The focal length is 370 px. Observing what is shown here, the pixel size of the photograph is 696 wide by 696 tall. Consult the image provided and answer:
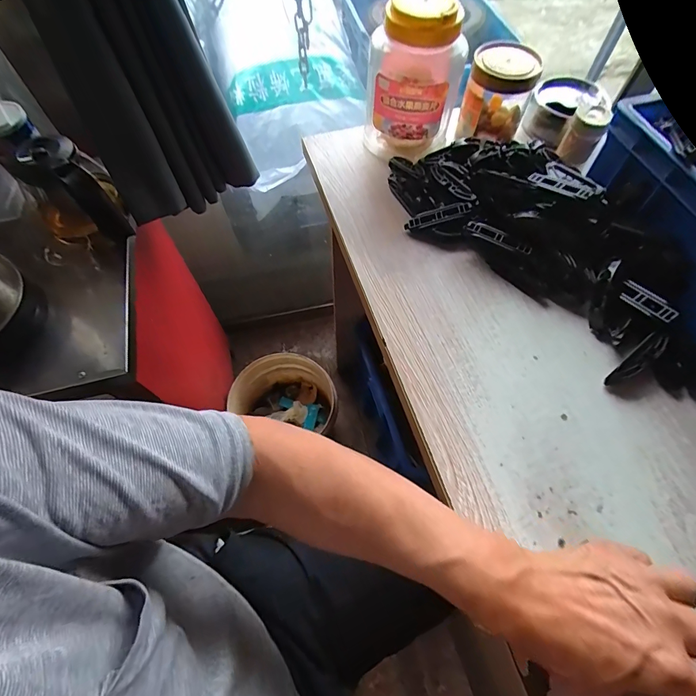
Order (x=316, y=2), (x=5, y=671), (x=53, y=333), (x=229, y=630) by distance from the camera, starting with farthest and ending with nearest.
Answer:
(x=316, y=2) > (x=53, y=333) > (x=229, y=630) > (x=5, y=671)

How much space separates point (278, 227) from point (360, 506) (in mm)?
1022

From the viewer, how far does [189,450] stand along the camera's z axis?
252 mm

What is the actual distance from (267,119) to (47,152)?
2.143 feet

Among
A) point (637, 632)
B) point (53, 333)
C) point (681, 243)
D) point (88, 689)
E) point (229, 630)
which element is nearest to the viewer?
point (88, 689)

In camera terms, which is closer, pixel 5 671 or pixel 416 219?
pixel 5 671

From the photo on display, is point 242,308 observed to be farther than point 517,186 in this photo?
Yes

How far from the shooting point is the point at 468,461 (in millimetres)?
348

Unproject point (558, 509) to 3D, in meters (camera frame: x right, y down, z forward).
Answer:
(0.185, 0.142, 0.329)

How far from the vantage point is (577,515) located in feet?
1.071

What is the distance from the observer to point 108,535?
0.220 meters

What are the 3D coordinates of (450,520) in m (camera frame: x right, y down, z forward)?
(0.079, 0.133, 0.290)

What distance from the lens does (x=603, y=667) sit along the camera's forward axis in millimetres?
229

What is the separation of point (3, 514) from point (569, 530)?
15.19 inches

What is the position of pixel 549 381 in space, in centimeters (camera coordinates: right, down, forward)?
(20.7, 3.4, 38.5)

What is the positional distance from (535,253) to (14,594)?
1.602 ft

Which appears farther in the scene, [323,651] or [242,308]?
[242,308]

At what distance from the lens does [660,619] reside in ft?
0.758

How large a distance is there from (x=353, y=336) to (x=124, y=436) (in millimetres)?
918

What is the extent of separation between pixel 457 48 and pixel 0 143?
54.5cm

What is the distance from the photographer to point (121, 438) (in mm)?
227

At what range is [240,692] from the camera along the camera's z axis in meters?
0.293

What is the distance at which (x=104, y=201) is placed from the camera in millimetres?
458
